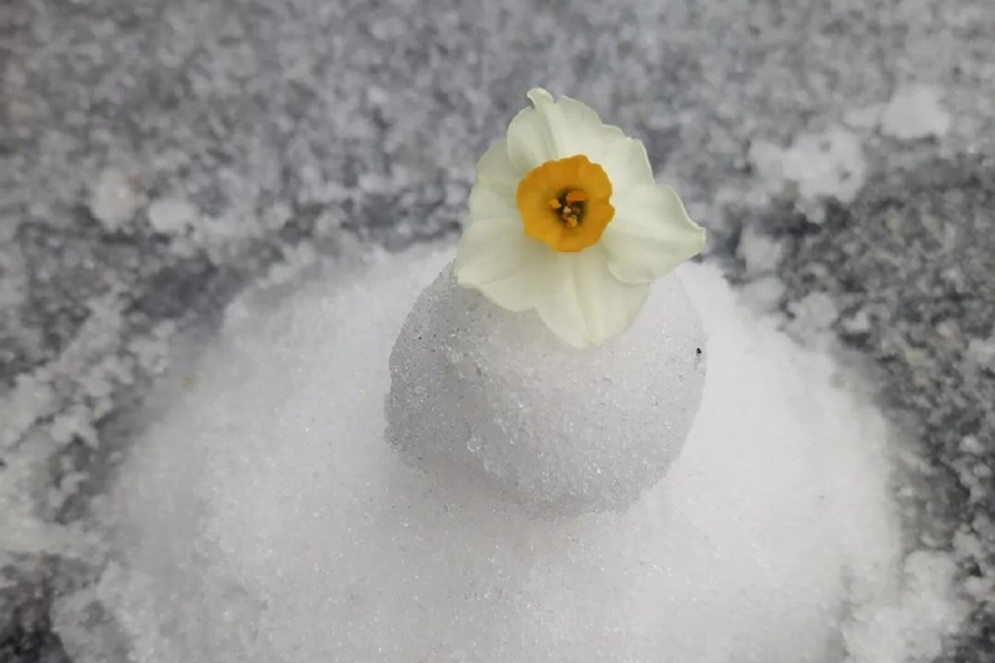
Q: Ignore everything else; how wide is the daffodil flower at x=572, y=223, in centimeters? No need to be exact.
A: Close to 4 centimeters.
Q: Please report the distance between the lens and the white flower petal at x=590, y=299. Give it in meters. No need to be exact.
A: It's roughly 0.24 meters from the lens.
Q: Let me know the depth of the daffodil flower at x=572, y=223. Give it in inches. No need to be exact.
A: 9 inches from the camera.
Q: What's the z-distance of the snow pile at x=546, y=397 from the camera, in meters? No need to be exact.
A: Approximately 0.26 meters.
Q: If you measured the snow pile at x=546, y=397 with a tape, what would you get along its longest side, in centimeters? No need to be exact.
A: Roughly 5 centimeters.
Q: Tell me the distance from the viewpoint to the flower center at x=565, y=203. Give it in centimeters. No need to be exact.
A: The camera is 23 centimeters from the flower center at x=565, y=203.
